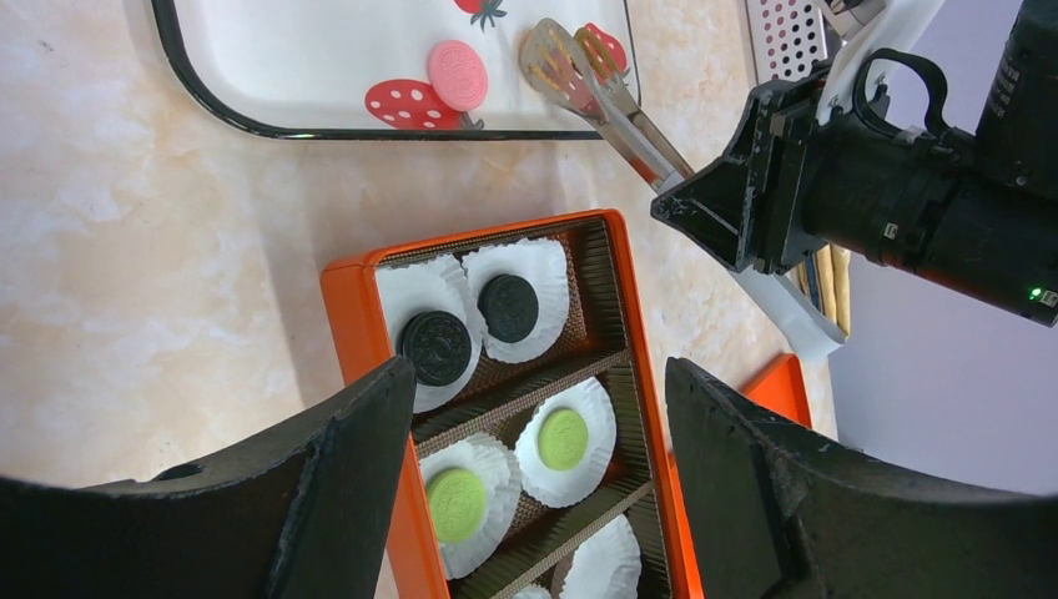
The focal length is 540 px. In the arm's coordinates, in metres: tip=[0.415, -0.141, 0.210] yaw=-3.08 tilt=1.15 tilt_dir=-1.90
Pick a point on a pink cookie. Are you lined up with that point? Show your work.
Pink cookie: pixel (458, 74)
Spot straight below the gripper: (309, 370)
Offset right in the picture ≈ 0.078 m
Offset up in the picture ≈ 0.196 m
Picture right, in the arm's axes = (cos(yaw), sin(yaw)) = (cos(-3.08), sin(-3.08)) = (-0.998, -0.062)
Picture up, in the arm's axes = (-sin(yaw), cos(yaw)) = (0.062, -0.998)
Move = offset right · picture right + offset up · picture up = 0.078 · (-0.998, -0.062) + 0.196 · (0.062, -0.998) = (-0.066, -0.200) m
New position = tip + move = (0.415, -0.141) + (-0.066, -0.200) = (0.349, -0.341) m
Distance to move = √((-0.066)² + (-0.200)²) = 0.211 m
Lined up (within 0.02 m)? 0.211 ≥ 0.02, so no
